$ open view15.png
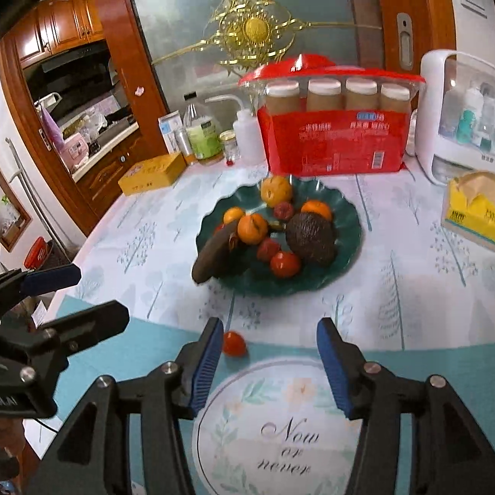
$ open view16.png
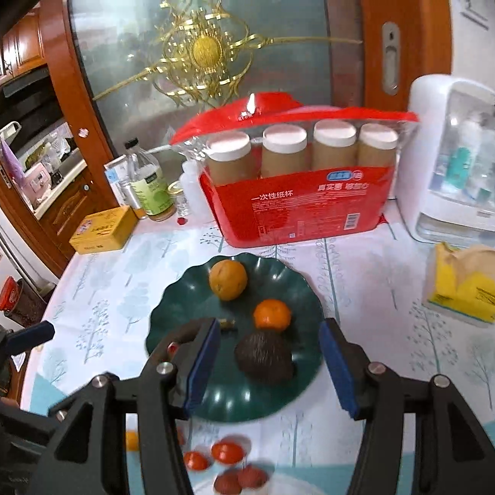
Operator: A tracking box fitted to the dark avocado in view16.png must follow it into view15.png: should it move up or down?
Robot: Up.
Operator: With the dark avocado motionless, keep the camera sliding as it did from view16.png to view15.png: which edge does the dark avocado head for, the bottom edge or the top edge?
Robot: The top edge.
